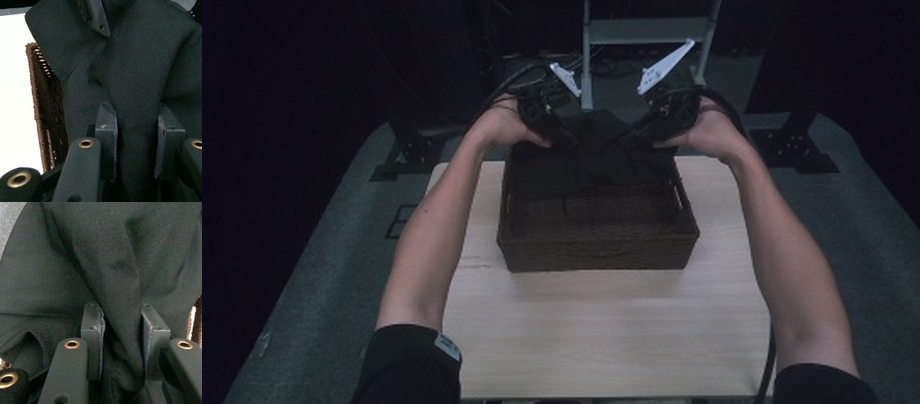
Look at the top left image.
Tell me whether the point at (93, 88) is closer to the camera than the point at (199, 131). (yes/no)
Answer: no
Is the point at (39, 129) set back farther from the camera than the point at (190, 76)? (yes/no)
Answer: yes
What depth does the camera see the point at (147, 80) at?
Answer: Roughly 3.1 inches from the viewpoint.
Say which is more distant from the camera: the point at (114, 16) or the point at (144, 152).
Answer: That's the point at (114, 16).
Can you estimate how far the point at (199, 131) is from the point at (147, 80)?
Answer: That's roughly 2.1 inches.
